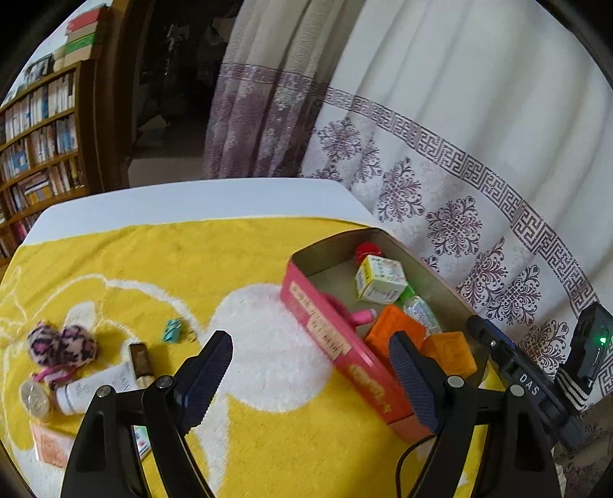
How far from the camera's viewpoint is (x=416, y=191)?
38.7 cm

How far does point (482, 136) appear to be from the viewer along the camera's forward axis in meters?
0.268

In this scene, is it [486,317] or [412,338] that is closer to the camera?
[412,338]

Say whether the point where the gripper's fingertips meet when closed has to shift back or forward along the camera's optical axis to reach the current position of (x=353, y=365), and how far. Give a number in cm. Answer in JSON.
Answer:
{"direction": "forward", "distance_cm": 7.5}

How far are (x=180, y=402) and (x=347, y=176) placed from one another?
26.28 inches

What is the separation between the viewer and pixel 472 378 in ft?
0.649

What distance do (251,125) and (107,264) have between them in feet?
1.649

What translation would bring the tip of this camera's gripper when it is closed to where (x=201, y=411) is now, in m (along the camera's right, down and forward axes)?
(-0.041, 0.020, -0.059)

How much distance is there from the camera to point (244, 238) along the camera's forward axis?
0.335 metres

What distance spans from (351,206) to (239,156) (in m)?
0.359

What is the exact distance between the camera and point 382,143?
445 millimetres

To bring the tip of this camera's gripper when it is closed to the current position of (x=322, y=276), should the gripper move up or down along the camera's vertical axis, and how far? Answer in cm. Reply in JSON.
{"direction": "up", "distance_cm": 2.5}

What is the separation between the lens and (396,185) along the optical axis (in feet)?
1.366

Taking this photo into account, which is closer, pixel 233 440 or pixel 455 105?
pixel 233 440

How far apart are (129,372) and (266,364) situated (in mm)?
140

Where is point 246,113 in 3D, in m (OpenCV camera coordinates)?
(-0.165, -0.406, 0.496)

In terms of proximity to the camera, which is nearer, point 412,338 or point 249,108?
point 412,338

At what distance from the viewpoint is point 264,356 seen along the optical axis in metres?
0.220

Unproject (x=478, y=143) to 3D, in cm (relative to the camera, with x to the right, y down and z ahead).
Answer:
(28.4, -21.3, 28.0)

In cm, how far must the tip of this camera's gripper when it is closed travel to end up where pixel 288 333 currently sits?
12.2

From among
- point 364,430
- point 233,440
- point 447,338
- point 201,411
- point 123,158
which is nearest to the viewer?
point 201,411

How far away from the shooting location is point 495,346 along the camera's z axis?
14.8cm

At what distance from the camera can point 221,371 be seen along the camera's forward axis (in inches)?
3.73

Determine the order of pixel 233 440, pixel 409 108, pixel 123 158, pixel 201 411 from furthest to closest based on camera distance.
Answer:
1. pixel 123 158
2. pixel 409 108
3. pixel 233 440
4. pixel 201 411

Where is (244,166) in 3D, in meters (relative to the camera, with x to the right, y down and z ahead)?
(-0.194, -0.305, 0.629)

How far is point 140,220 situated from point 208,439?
0.341 m

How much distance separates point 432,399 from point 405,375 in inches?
0.98
